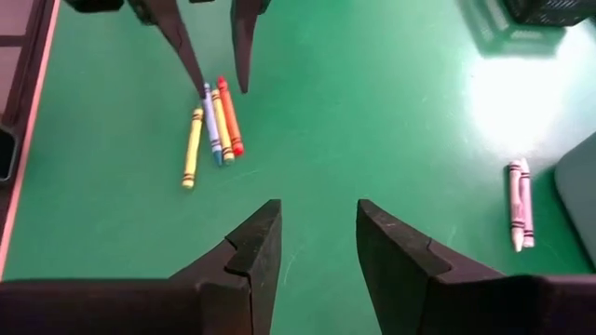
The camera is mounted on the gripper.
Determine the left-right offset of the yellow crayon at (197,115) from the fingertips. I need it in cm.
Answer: left by 10.0 centimeters
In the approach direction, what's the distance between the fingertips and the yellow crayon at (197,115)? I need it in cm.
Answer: 18.2 centimeters
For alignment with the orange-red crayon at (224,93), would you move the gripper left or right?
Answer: left
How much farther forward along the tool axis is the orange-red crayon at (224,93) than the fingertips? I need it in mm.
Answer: 204 millimeters
